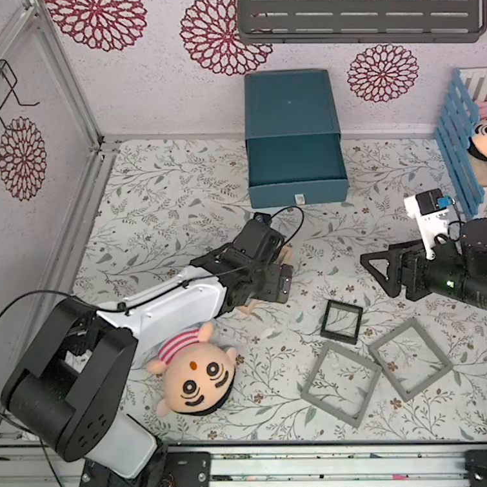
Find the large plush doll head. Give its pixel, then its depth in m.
(198, 380), 0.767 m
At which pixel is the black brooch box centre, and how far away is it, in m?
(341, 321), 0.930 m
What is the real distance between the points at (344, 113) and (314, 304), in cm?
51.8
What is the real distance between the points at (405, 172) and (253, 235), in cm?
56.8
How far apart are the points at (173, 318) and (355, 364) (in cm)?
43.9
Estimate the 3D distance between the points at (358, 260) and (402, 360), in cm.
22.4
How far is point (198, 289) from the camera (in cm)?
60.0
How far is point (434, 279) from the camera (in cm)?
64.3
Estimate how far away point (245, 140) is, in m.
0.936
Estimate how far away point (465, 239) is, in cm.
56.4
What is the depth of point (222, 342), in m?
0.903
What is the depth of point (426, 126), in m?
1.278
